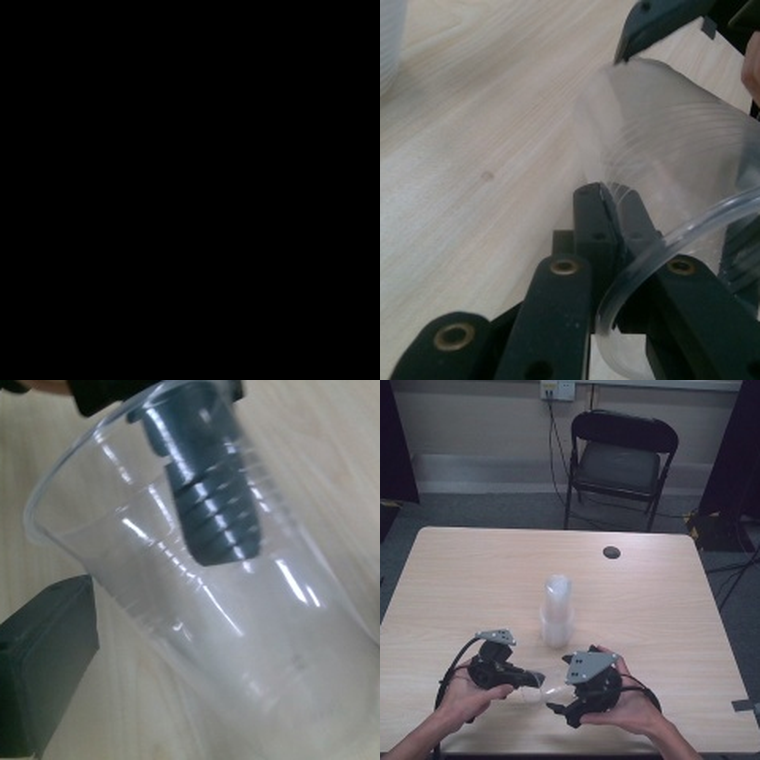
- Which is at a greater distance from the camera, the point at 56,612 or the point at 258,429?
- The point at 258,429.
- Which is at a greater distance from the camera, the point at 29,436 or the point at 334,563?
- The point at 29,436.
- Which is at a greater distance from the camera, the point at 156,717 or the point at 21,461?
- The point at 21,461.
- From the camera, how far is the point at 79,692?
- Approx. 6.4 inches.
